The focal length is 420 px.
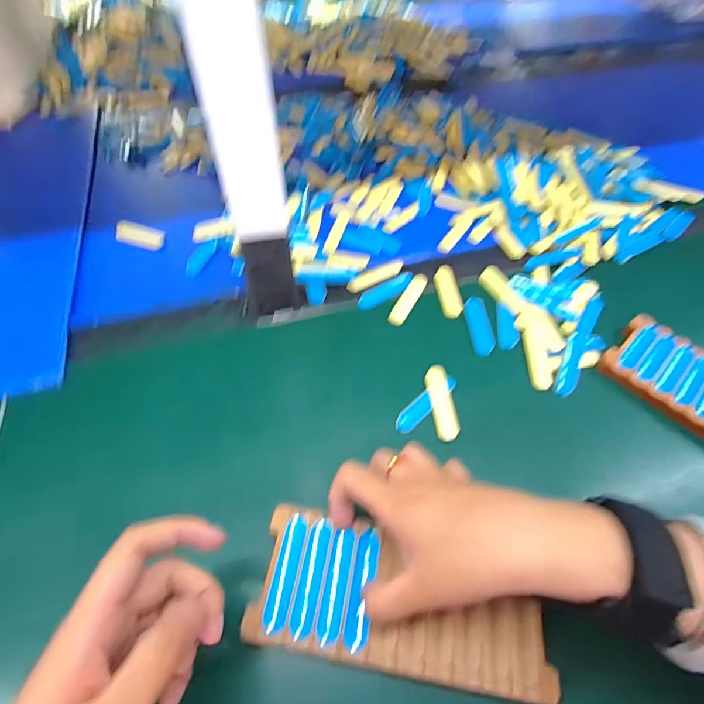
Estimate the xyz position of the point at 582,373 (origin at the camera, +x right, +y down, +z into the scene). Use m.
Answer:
(0.198, 0.017, 0.356)

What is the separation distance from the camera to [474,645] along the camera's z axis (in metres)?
0.24

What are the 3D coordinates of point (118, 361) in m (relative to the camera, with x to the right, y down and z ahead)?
(-0.210, 0.007, 0.384)

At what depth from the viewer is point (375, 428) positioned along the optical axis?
0.42 m

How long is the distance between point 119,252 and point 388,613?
44.2cm

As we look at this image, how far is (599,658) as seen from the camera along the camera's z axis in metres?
0.24

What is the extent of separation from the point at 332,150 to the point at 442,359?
0.36 meters

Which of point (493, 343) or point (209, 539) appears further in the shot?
point (493, 343)

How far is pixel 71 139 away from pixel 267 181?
61.2 cm

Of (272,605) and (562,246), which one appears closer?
(272,605)

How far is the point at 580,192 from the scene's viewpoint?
499 millimetres

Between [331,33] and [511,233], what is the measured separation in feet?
2.12

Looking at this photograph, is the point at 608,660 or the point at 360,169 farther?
the point at 360,169

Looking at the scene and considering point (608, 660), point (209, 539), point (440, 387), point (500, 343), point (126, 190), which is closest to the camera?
point (209, 539)

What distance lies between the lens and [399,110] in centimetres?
56.2

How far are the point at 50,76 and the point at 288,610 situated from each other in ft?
2.90

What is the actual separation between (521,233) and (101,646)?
488 mm

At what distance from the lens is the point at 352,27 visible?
832mm

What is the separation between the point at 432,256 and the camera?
17.99 inches

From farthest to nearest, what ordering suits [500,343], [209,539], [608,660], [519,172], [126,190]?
[126,190]
[519,172]
[500,343]
[608,660]
[209,539]

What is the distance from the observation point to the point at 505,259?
0.45m

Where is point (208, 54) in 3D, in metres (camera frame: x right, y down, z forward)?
(-0.079, -0.165, 0.229)

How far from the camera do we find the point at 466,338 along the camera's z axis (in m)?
0.40
